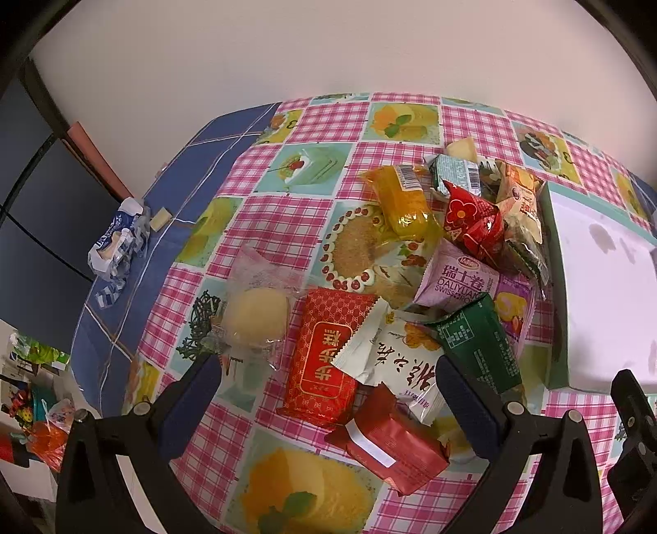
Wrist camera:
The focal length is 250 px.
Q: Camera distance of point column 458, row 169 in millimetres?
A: 224 mm
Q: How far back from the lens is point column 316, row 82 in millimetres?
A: 389 mm
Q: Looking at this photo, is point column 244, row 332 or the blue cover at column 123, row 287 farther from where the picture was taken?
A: The blue cover at column 123, row 287
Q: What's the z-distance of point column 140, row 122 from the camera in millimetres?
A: 578 mm
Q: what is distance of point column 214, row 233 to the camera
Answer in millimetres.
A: 293 mm
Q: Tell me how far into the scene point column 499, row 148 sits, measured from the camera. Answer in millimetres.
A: 258 mm
